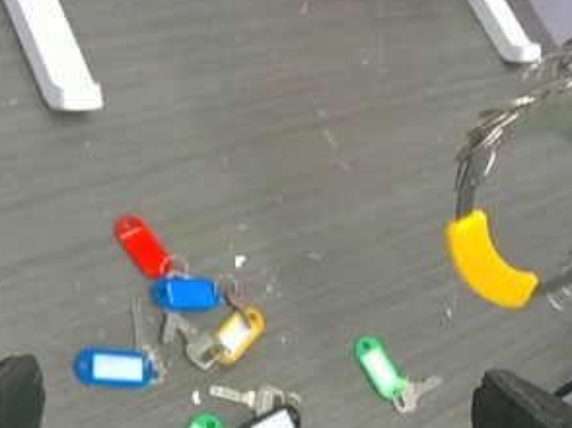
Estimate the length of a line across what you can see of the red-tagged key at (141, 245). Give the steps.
Real span ≈ 4.8 cm
Edge pixels: (120, 217), (164, 274)
Span in the image = √((164 − 120)² + (274 − 217)²) = 72 px
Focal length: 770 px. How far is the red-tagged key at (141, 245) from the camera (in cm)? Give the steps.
Depth = focal length × real span ÷ span in the image = 770 × 4.8 ÷ 72 = 51.3 cm
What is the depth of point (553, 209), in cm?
72.2
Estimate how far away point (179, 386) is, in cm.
47.8
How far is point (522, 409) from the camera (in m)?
0.121
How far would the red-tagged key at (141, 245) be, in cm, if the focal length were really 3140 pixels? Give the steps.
Depth = focal length × real span ÷ span in the image = 3140 × 4.8 ÷ 72 = 209.3 cm
